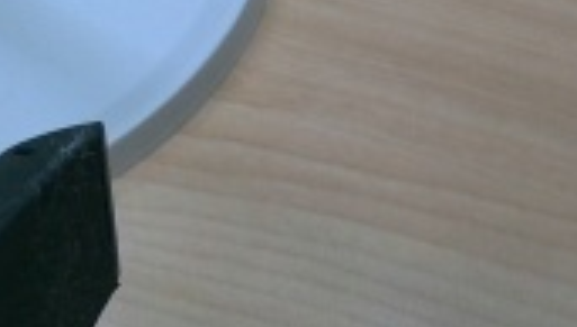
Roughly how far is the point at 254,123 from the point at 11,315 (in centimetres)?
13.3

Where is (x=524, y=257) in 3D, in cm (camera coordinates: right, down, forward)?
(5.6, 2.2, 16.9)

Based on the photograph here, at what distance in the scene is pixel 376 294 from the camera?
0.170m

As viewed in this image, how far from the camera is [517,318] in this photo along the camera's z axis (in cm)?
16.1

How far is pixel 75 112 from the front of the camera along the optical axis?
0.203m

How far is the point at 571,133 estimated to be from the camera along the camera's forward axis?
0.188 metres

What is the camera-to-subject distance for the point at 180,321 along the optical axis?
173 mm

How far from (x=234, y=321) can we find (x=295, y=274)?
17 millimetres

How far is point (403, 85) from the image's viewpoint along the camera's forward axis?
0.205m

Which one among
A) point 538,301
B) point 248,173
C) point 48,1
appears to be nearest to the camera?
point 538,301

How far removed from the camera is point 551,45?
0.206 metres

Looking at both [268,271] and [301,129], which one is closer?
[268,271]

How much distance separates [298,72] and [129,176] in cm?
5.5

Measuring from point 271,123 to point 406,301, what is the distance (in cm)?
6.4

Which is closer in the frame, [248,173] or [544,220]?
[544,220]

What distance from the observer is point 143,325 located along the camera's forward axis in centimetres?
17.4

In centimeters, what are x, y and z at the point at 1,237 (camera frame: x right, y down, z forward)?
(-2.7, 0.7, 7.3)

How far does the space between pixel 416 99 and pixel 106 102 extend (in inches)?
3.33

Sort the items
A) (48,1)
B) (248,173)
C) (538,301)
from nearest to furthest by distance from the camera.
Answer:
(538,301), (248,173), (48,1)

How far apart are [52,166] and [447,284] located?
109 millimetres

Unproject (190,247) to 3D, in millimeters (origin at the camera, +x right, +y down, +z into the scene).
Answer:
(-23, 20, 184)

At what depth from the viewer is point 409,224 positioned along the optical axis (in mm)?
179

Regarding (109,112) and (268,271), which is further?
(109,112)
